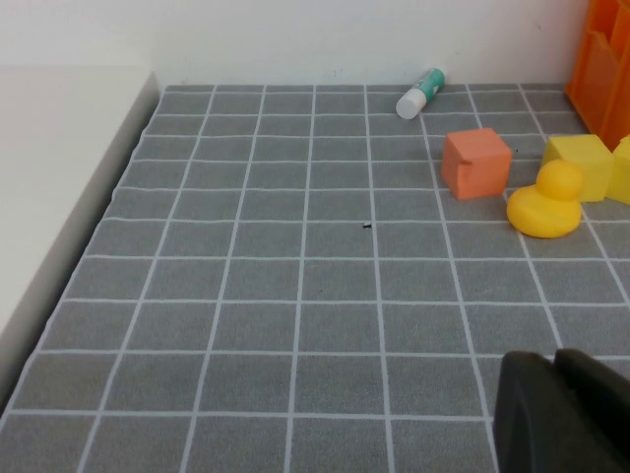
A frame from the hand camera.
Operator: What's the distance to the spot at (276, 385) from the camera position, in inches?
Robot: 13.1
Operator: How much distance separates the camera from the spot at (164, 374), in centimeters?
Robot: 34.0
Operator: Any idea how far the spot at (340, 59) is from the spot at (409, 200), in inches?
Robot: 8.7
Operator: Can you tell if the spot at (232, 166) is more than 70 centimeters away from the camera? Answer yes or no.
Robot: No.
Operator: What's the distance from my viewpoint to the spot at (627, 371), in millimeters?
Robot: 330
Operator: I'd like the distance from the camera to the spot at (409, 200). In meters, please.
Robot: 0.466
